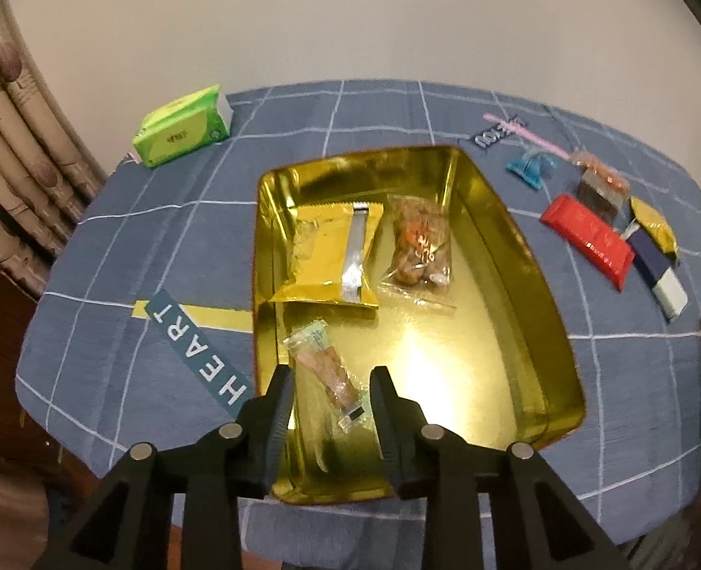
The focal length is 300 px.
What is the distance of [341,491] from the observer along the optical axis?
14.9cm

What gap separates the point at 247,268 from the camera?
0.786 ft

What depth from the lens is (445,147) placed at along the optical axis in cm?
23.1

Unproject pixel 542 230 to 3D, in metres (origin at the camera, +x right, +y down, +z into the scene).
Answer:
(0.183, -0.052, 0.243)

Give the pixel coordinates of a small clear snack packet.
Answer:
(326, 371)

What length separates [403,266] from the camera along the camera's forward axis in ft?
0.688

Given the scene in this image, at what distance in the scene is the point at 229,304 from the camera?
0.223 metres

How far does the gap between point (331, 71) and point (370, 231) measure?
0.370 meters

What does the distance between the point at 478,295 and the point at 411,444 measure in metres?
0.166

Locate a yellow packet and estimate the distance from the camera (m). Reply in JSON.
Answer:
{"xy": [330, 252], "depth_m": 0.215}

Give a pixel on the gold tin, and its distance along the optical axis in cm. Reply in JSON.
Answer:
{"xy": [524, 267], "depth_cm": 18.1}

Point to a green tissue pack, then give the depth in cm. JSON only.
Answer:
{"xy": [183, 124], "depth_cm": 31.2}

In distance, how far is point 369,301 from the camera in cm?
19.9

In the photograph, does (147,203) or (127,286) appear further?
(147,203)

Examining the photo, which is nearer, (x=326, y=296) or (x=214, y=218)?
(x=326, y=296)

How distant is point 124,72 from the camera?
373 mm

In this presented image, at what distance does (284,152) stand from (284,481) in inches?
12.61

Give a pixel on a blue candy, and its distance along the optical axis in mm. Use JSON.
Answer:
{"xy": [531, 169], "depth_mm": 268}

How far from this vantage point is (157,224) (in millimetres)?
281

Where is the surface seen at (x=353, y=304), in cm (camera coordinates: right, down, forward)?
(0.2, 1.3, 19.9)

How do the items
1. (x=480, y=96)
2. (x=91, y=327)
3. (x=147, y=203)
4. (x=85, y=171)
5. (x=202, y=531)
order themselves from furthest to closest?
(x=85, y=171) > (x=480, y=96) > (x=147, y=203) > (x=91, y=327) > (x=202, y=531)

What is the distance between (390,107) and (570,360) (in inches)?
14.49
